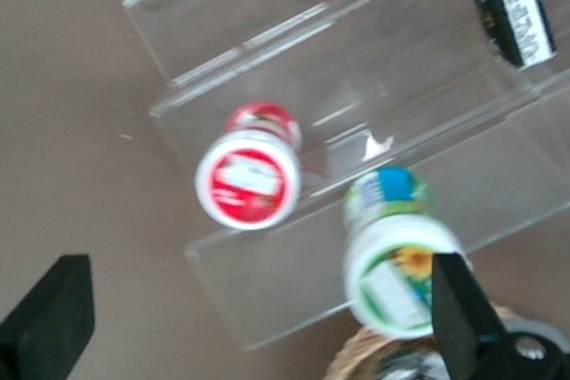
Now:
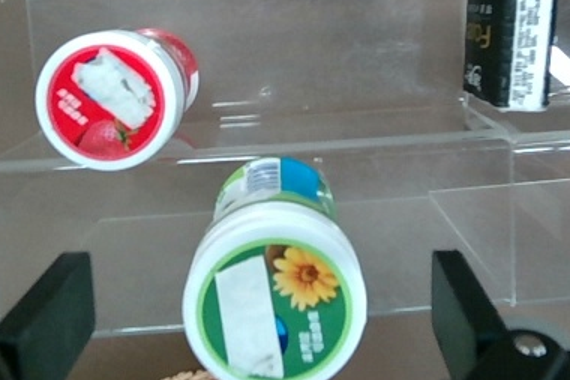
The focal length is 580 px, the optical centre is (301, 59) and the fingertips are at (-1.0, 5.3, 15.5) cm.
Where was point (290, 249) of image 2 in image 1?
[402, 249]
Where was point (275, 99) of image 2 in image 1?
[358, 111]
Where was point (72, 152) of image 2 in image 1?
[242, 224]
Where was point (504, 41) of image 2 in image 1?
[503, 20]
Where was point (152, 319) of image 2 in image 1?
[332, 303]
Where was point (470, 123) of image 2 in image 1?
[507, 75]
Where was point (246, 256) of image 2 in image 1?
[378, 262]
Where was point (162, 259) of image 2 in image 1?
[325, 263]
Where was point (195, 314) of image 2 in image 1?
[362, 302]
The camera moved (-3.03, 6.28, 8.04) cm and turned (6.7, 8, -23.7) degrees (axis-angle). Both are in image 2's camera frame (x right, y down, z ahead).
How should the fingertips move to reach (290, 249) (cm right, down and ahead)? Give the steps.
Match in image 1: (402, 249)
Lens distortion: small
Corrected for the turn = (402, 249) rotated by (-6.7, -8, 23.7) degrees = (223, 334)
Shift in y = 334 - 249 = 85 px
Pixels from centre = 334 - 59 = 275 px
Depth = (focal length * move down - pixels from centre * move ahead) / shift = (580 * 6.28 - 275 * 8.04) / 85 = (3642.4 - 2211) / 85 = 1431.4 / 85 = 16.8 cm
Right of the camera = (x - centre x) * depth / focal length = (290 - 301) * 16.8 / 580 = -0.3 cm
Down from the camera = (y - centre y) * depth / focal length = (249 - 59) * 16.8 / 580 = 5.5 cm
From the fingertips = (right, down, depth) - fingertips = (-0.3, 5.5, 16.8) - (-1.0, 5.3, 15.5) = (0.7, 0.2, 1.3) cm
Between the fingers? maybe
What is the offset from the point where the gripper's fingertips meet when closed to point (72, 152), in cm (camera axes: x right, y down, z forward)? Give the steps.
Match in image 1: (242, 224)
Lens distortion: small
Corrected for the turn = (242, 224) rotated by (-6.7, -8, 23.7) degrees = (76, 247)
Shift in y = 247 - 152 = 95 px
Pixels from centre = 247 - 59 = 188 px
Depth = (focal length * move down - pixels from centre * move ahead) / shift = (580 * 6.28 - 188 * 8.04) / 95 = (3642.4 - 1511.52) / 95 = 2130.88 / 95 = 22.4 cm
Right of the camera = (x - centre x) * depth / focal length = (72 - 301) * 22.4 / 580 = -8.8 cm
Down from the camera = (y - centre y) * depth / focal length = (152 - 59) * 22.4 / 580 = 3.6 cm
From the fingertips = (right, down, depth) - fingertips = (-8.8, 3.6, 22.4) - (-1.0, 5.3, 15.5) = (-7.8, -1.7, 6.9) cm
Between the fingers? no
